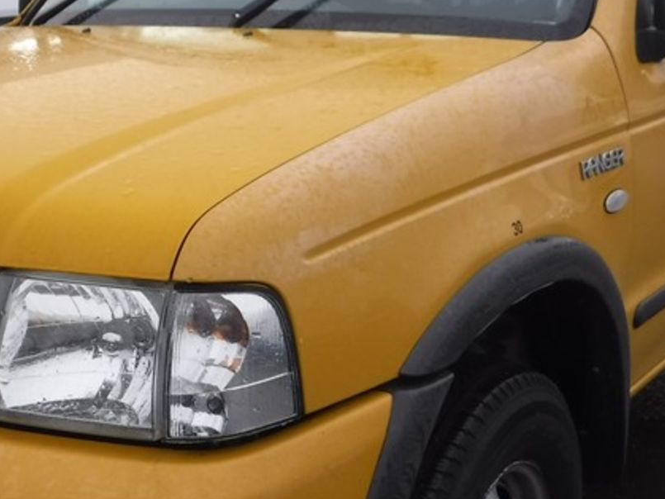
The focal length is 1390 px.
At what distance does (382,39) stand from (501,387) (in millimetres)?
891

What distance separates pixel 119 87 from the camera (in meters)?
2.65

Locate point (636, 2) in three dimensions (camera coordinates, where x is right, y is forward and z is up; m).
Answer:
(0.67, 3.15, 0.55)

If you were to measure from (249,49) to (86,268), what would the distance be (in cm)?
110

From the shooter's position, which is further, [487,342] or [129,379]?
[487,342]

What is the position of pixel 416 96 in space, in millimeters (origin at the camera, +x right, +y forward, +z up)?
(148, 2479, 272)

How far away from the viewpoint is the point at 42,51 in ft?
10.4

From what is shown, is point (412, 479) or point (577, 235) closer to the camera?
point (412, 479)

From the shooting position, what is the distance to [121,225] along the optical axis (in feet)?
6.55

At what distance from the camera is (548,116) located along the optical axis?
2.71 metres

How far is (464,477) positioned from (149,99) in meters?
0.88

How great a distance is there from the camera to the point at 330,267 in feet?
6.84

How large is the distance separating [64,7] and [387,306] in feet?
6.19

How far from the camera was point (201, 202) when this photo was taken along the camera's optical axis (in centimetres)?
202

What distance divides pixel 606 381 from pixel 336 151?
1.01 meters

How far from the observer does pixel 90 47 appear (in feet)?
10.3

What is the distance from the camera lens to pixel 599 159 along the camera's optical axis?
9.43 ft

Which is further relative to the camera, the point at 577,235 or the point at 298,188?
the point at 577,235

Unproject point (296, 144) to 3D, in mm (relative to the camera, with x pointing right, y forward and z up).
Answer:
(-59, 2215, 168)

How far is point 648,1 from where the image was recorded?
3.23 m

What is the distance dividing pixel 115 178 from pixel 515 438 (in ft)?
2.92
